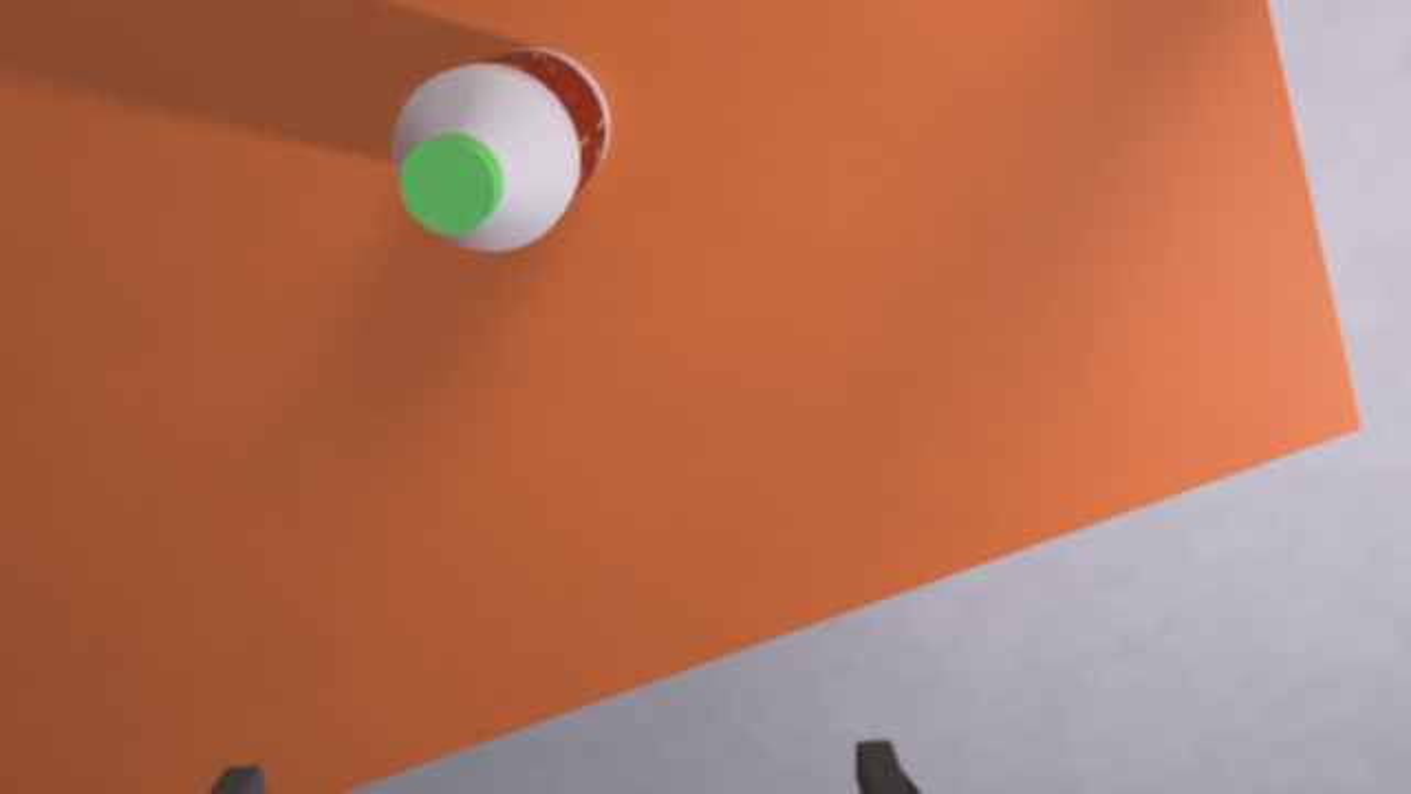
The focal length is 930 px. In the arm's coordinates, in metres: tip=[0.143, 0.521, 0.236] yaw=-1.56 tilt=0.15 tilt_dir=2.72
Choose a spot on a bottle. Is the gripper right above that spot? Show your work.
Bottle: at (499, 146)
Spot straight below the gripper: (682, 236)
Error right in the picture ~ -0.050 m
Error up in the picture ~ 0.064 m
Picture right, in the arm's axes = (cos(yaw), sin(yaw)) = (cos(-1.56), sin(-1.56)) = (0.011, -1.000)
Picture up, in the arm's axes = (-sin(yaw), cos(yaw)) = (1.000, 0.011)
Move = error right * picture right + error up * picture up = -0.050 * (0.011, -1.000) + 0.064 * (1.000, 0.011) = (0.063, 0.051) m
New position = tip + move = (0.143, 0.521) + (0.063, 0.051) = (0.206, 0.572) m
Distance to move = sqrt(0.063**2 + 0.051**2) = 0.081 m
Lined up (within 0.02 m)? 0.081 >= 0.02, so no
